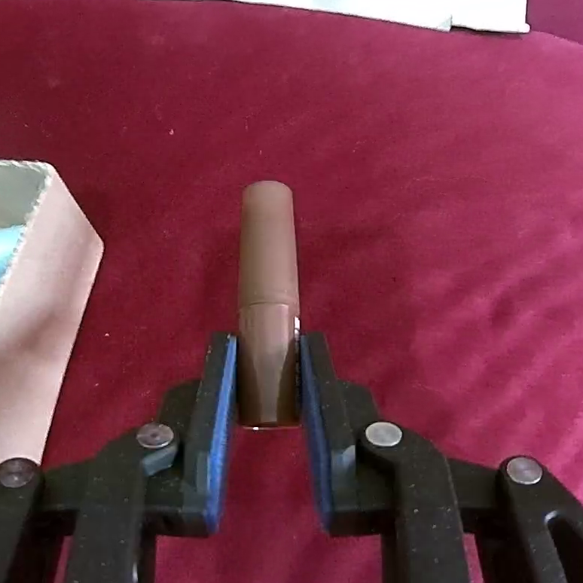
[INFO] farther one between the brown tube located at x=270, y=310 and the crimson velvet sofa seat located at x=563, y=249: crimson velvet sofa seat
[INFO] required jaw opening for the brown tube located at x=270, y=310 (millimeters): 16
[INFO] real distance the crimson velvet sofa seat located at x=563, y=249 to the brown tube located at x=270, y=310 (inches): 7.0
